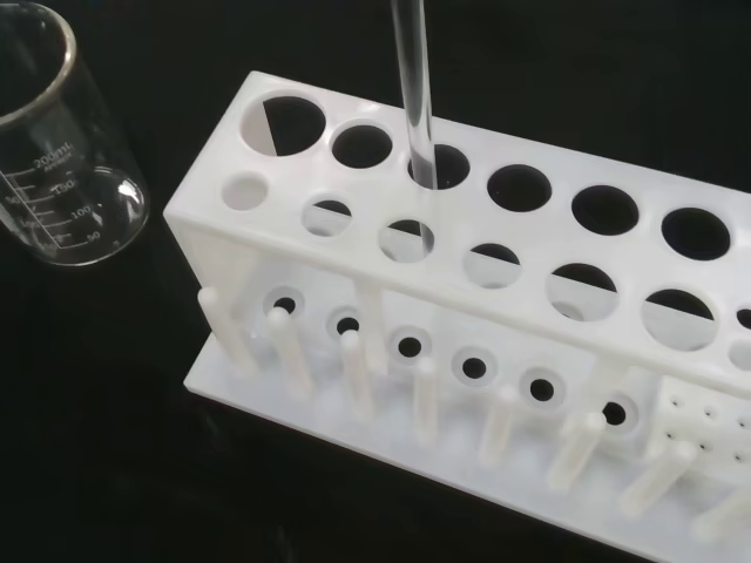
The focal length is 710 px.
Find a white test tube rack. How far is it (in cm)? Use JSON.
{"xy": [567, 398], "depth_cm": 28.7}
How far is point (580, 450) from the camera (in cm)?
23.3
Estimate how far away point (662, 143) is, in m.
0.360
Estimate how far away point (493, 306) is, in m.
0.216
